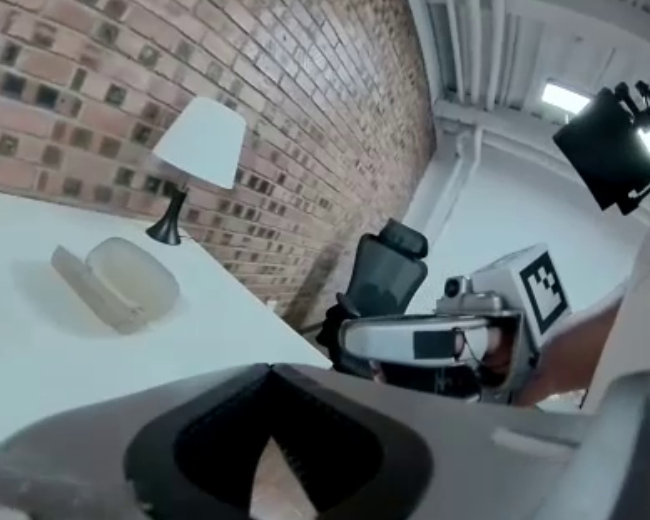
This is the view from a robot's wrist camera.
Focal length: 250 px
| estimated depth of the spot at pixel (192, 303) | 40.7 centimeters |
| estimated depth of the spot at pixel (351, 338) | 18.4 centimeters |
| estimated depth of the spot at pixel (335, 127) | 110.7 centimeters |
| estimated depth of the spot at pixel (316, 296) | 197.0 centimeters |
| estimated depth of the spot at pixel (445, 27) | 146.5 centimeters |
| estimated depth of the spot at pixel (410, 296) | 163.8 centimeters |
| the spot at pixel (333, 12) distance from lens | 73.7 centimeters |
